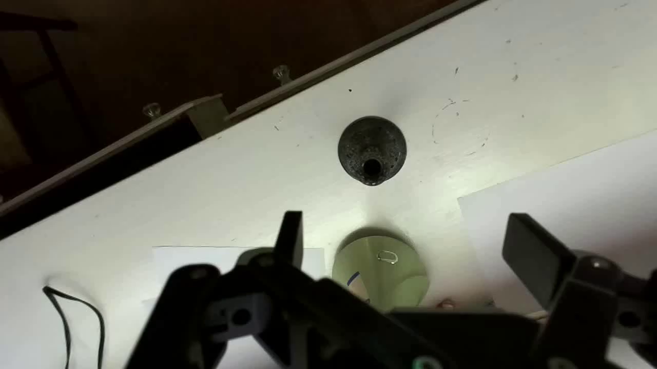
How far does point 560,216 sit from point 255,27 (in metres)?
1.15

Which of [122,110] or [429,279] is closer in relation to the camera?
[429,279]

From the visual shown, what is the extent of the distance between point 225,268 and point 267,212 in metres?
0.13

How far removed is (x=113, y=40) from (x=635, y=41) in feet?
4.99

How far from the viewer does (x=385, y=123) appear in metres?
0.50

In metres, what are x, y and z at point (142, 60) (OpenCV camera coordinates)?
(-0.693, -0.464, 1.389)

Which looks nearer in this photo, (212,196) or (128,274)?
(212,196)

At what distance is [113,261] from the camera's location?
63.1cm

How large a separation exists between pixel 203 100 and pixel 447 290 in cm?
54.6

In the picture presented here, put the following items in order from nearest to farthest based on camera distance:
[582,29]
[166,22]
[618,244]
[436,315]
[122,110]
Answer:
[436,315]
[582,29]
[618,244]
[166,22]
[122,110]

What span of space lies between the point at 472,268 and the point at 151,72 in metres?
1.33

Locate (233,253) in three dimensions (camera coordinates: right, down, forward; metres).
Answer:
(-0.154, 0.108, 0.598)

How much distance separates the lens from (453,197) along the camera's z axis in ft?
1.75

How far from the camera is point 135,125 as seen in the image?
1.47 metres

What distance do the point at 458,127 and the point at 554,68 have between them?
0.428 ft

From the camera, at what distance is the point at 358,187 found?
1.773 feet

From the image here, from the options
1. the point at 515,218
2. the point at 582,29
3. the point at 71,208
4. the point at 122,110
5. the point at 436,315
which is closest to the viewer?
the point at 436,315

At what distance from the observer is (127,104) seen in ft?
4.75

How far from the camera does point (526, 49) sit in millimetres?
460

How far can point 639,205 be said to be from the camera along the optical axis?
513 millimetres

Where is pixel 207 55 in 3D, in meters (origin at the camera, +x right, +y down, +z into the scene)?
(-0.446, -0.474, 1.362)

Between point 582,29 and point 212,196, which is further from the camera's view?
point 212,196

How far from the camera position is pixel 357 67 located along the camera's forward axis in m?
0.49
